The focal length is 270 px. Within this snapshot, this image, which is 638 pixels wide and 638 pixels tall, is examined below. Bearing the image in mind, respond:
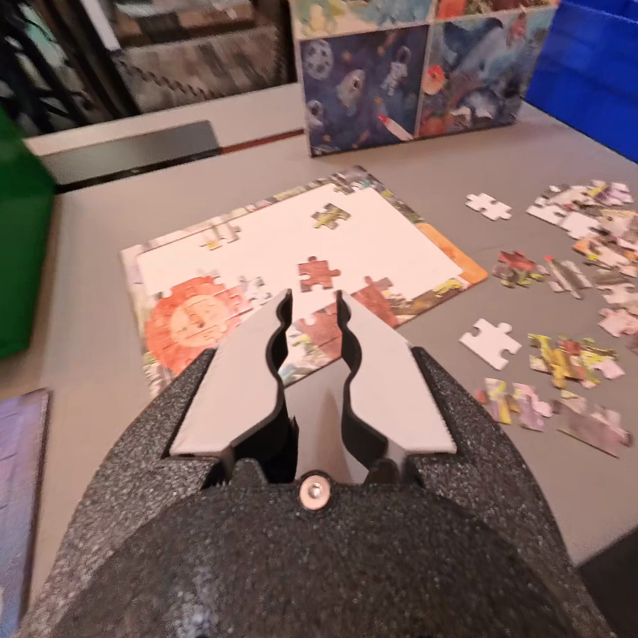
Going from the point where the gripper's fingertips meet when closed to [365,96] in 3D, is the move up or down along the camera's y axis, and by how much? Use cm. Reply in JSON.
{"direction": "up", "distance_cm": 25.6}

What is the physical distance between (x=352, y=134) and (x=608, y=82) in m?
0.311

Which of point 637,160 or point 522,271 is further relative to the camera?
point 637,160

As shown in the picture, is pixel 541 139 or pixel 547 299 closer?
pixel 547 299

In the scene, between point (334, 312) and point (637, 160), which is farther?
point (637, 160)

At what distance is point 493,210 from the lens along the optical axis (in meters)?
0.293

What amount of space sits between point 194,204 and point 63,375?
218mm

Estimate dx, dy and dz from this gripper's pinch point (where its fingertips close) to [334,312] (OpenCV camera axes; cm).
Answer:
(1.4, 0.8, 8.2)

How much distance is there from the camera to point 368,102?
12.99 inches

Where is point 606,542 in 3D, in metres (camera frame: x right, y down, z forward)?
(0.161, 0.125, 0.149)

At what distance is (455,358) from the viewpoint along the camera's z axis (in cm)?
20.9

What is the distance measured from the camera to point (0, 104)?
5.337 ft

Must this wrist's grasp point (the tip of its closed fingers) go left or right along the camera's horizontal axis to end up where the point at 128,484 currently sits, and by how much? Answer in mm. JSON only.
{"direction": "left", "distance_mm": 40}

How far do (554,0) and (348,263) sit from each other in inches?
15.13

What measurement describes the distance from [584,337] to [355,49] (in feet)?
1.196

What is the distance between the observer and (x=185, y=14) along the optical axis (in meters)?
2.603

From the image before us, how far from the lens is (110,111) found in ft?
4.778

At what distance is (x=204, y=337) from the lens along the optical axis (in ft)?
0.743

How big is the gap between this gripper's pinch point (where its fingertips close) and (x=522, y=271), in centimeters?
21.4

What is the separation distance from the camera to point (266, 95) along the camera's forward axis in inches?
18.30

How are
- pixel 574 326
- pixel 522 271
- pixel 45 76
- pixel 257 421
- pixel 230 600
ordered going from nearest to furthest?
1. pixel 230 600
2. pixel 257 421
3. pixel 574 326
4. pixel 522 271
5. pixel 45 76

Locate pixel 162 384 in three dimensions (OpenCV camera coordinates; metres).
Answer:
(-0.121, 0.051, 0.207)

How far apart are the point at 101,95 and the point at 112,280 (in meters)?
1.870

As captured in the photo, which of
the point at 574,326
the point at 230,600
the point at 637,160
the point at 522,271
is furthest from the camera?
the point at 637,160

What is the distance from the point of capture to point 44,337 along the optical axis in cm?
23.2

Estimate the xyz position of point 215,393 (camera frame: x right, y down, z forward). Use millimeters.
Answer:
(-30, 21, 77)

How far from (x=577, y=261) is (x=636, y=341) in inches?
3.35
